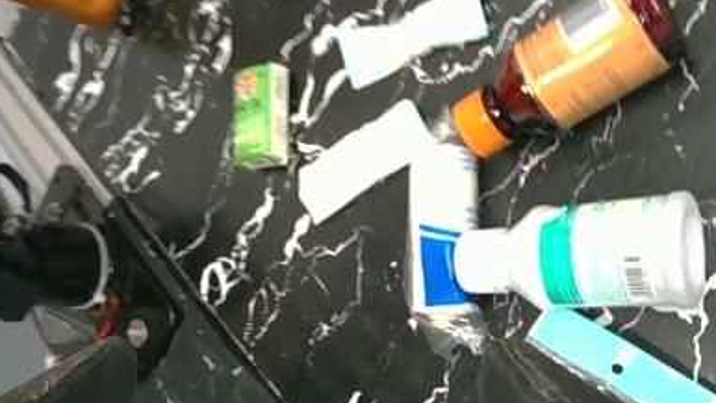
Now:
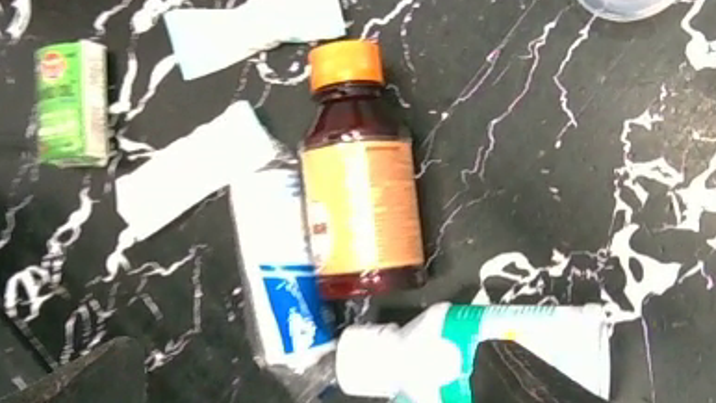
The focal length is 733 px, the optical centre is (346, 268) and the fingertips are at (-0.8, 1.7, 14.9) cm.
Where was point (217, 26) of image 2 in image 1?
[380, 40]
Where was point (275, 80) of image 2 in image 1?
[428, 81]
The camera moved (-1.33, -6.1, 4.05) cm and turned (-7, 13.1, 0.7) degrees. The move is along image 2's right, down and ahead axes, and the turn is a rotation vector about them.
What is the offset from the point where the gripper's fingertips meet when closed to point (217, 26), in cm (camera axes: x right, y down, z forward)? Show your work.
Match in image 1: (380, 40)
Lens distortion: small
With the camera's turn undone = (380, 40) rotated by (7, -13.1, -0.7) degrees = (205, -67)
Shift in y = -67 - 26 = -93 px
Pixels from centre = -67 - 268 = -335 px
Depth = (focal length * move down - pixels from centre * move ahead) / shift = (733 * (-6.1) - (-335) * 4.05) / (-93) = (-4471.3 - (-1356.75)) / (-93) = -3114.55 / (-93) = 33.5 cm
Right of the camera = (x - centre x) * depth / focal length = (217 - 346) * 33.5 / 733 = -5.9 cm
Down from the camera = (y - centre y) * depth / focal length = (26 - 268) * 33.5 / 733 = -11.1 cm
Offset = (right, down, depth) - fingertips = (-5.9, -11.1, 33.5) - (-0.8, 1.7, 14.9) = (-5.1, -12.8, 18.6) cm
Is that point where the fingertips would close? no
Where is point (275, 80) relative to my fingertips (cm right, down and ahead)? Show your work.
Match in image 1: (428, 81)
Lens distortion: small
With the camera's turn undone = (428, 81) rotated by (7, -13.1, -0.7) degrees = (256, -19)
Shift in y = -19 - 80 = -99 px
Pixels from centre = -19 - 268 = -287 px
Depth = (focal length * move down - pixels from centre * move ahead) / shift = (733 * (-6.1) - (-287) * 4.05) / (-99) = (-4471.3 - (-1162.35)) / (-99) = -3308.95 / (-99) = 33.4 cm
Right of the camera = (x - centre x) * depth / focal length = (275 - 346) * 33.4 / 733 = -3.2 cm
Down from the camera = (y - centre y) * depth / focal length = (80 - 268) * 33.4 / 733 = -8.6 cm
Offset = (right, down, depth) - fingertips = (-3.2, -8.6, 33.4) - (-0.8, 1.7, 14.9) = (-2.4, -10.3, 18.5) cm
Is that point where the fingertips would close? no
